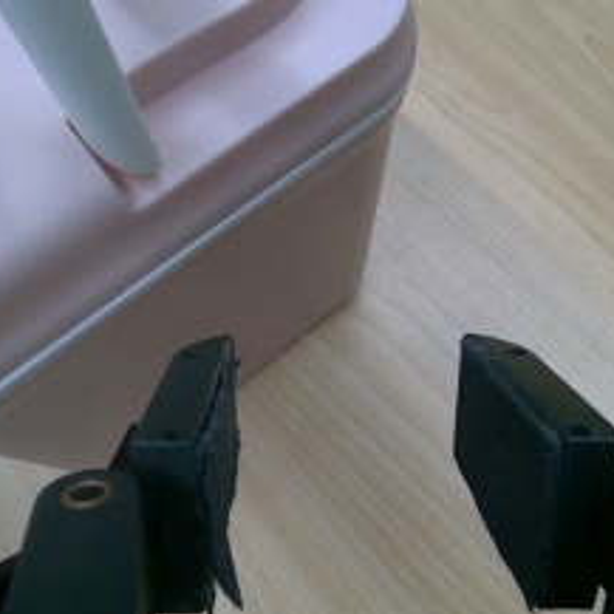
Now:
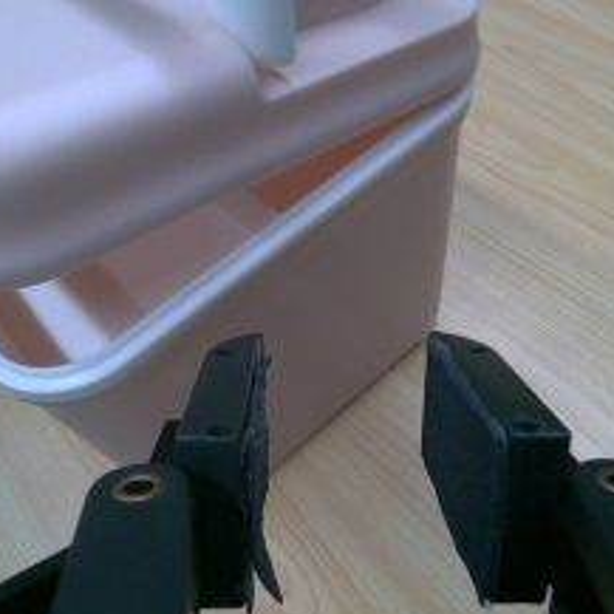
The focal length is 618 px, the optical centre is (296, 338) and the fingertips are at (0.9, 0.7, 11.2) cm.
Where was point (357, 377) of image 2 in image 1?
[273, 343]
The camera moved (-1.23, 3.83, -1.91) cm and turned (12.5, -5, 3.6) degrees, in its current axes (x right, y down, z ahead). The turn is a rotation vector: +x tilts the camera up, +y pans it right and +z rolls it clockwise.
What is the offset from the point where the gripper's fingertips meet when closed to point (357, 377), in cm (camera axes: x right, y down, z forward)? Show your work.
Match in image 1: (273, 343)
Lens distortion: small
Without the rotation = (273, 343) rotated by (-12.5, 5, -3.6) degrees = (332, 480)
Disparity in y = 480 - 377 = 103 px
Pixels from centre = 480 - 338 = 142 px
Depth = (focal length × move down - pixels from centre × move ahead) / disparity = (618 × 3.83 - 142 × (-1.91)) / 103 = (2366.94 - (-271.22)) / 103 = 2638.16 / 103 = 25.6 cm
Right of the camera = (x - centre x) × depth / focal length = (357 - 296) × 25.6 / 618 = 2.5 cm
Down from the camera = (y - centre y) × depth / focal length = (377 - 338) × 25.6 / 618 = 1.6 cm
Offset = (right, down, depth) - fingertips = (2.5, 1.6, 25.6) - (0.9, 0.7, 11.2) = (1.6, 0.9, 14.4) cm
If I closed now, would that point be between the fingertips? no
